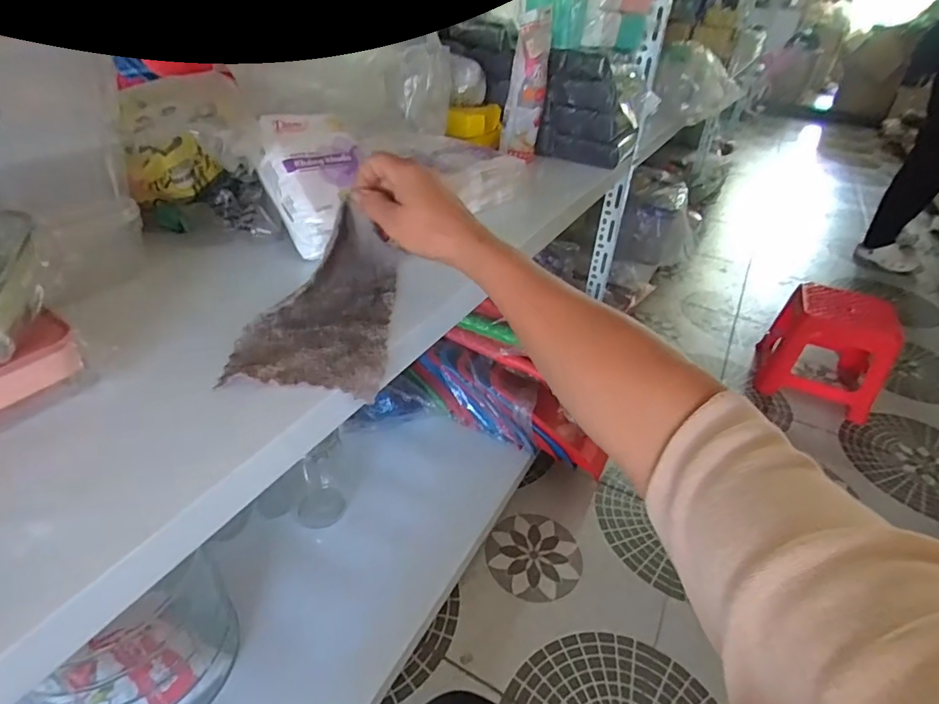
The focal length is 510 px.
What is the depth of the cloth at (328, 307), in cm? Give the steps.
Opposite edges: (357, 208), (217, 386)
Actual size ≈ 19.5 cm
Size in pixels = sqrt((357 - 217)^2 + (386 - 208)^2) = 226 px
Depth = focal length * actual size / size in pixels = 510 * 19.5 / 226 = 44.0 cm
